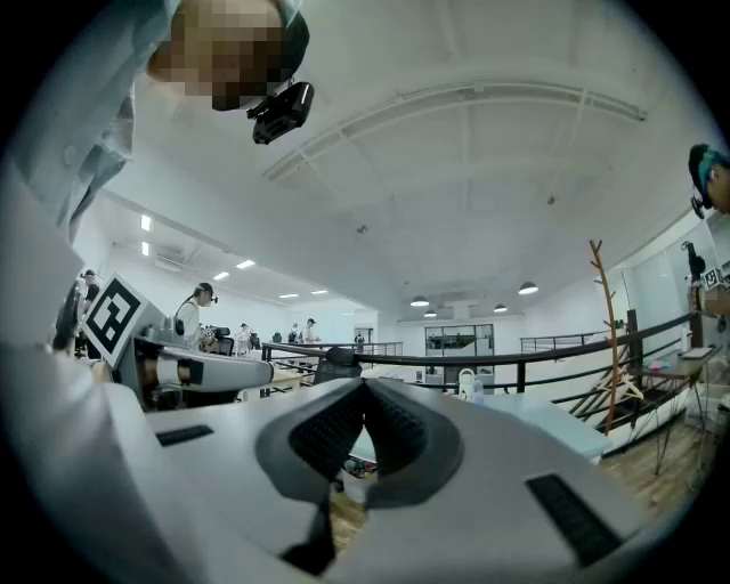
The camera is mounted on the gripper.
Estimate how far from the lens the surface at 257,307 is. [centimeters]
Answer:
611.6 cm.
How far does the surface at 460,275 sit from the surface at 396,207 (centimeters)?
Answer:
373.7 cm.
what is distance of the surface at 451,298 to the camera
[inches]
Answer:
251.1 in.
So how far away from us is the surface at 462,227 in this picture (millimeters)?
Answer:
3580 mm.
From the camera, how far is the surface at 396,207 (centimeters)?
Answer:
322.0 cm.
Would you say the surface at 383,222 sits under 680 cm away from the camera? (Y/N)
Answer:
Y.
